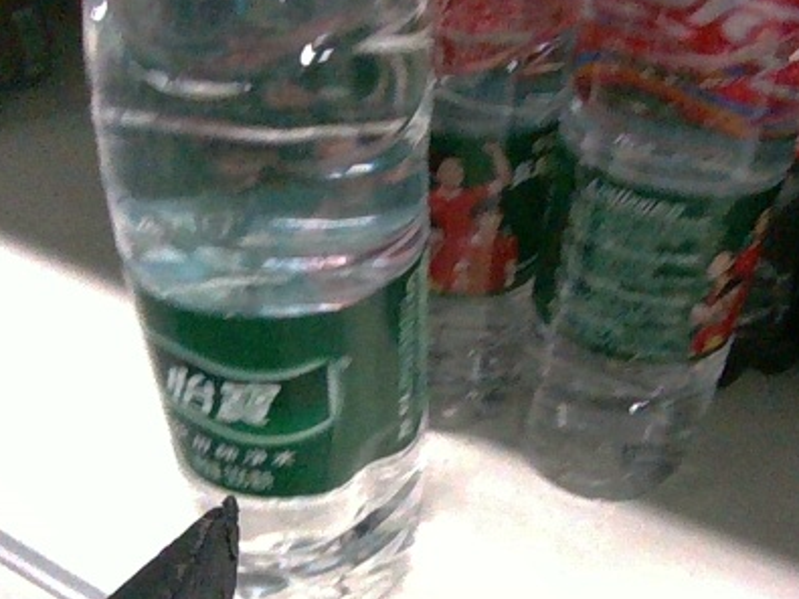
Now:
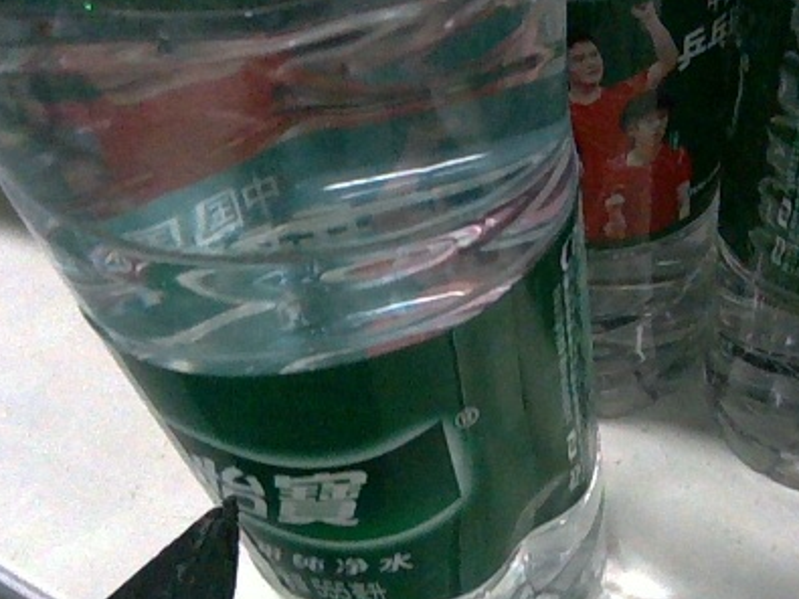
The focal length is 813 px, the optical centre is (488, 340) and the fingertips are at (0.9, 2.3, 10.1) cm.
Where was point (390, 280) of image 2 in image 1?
[308, 276]
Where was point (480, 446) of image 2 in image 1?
[348, 384]
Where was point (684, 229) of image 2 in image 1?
[508, 293]
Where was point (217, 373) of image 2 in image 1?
[195, 309]
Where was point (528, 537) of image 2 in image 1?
[368, 467]
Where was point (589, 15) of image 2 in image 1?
[456, 142]
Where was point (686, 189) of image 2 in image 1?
[511, 266]
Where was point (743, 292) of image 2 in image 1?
[544, 341]
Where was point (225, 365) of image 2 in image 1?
[200, 305]
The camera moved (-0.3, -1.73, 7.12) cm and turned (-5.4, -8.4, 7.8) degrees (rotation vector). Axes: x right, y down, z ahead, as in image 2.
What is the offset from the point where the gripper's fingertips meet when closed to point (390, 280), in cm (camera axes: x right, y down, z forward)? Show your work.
Match in image 1: (308, 276)
Lens distortion: small
With the camera's turn undone = (308, 276) rotated by (5.4, 8.4, -7.8) degrees = (416, 217)
Shift in y = 217 - 280 = -63 px
Pixels from centre = 217 - 340 = -123 px
Depth = (focal length * move down - pixels from centre * move ahead) / shift = (813 * (-1.73) - (-123) * 7.12) / (-63) = (-1406.49 - (-875.76)) / (-63) = -530.73 / (-63) = 8.4 cm
Right of the camera = (x - centre x) * depth / focal length = (390 - 488) * 8.4 / 813 = -1.0 cm
Down from the camera = (y - centre y) * depth / focal length = (280 - 340) * 8.4 / 813 = -0.6 cm
Offset = (right, down, depth) - fingertips = (-1.0, -0.6, 8.4) - (0.9, 2.3, 10.1) = (-1.9, -2.9, -1.7) cm
If I closed now, would that point be between the fingertips? no
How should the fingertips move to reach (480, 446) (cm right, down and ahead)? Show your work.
Match in image 1: (348, 384)
Lens distortion: small
With the camera's turn undone = (348, 384) rotated by (5.4, 8.4, -7.8) degrees = (470, 318)
Shift in y = 318 - 446 = -128 px
Pixels from centre = 318 - 340 = -22 px
Depth = (focal length * move down - pixels from centre * move ahead) / shift = (813 * (-1.73) - (-22) * 7.12) / (-128) = (-1406.49 - (-156.64)) / (-128) = -1249.85 / (-128) = 9.8 cm
Right of the camera = (x - centre x) * depth / focal length = (480 - 488) * 9.8 / 813 = -0.1 cm
Down from the camera = (y - centre y) * depth / focal length = (446 - 340) * 9.8 / 813 = 1.3 cm
Offset = (right, down, depth) - fingertips = (-0.1, 1.3, 9.8) - (0.9, 2.3, 10.1) = (-1.0, -1.0, -0.3) cm
If I closed now, would that point be between the fingertips? maybe
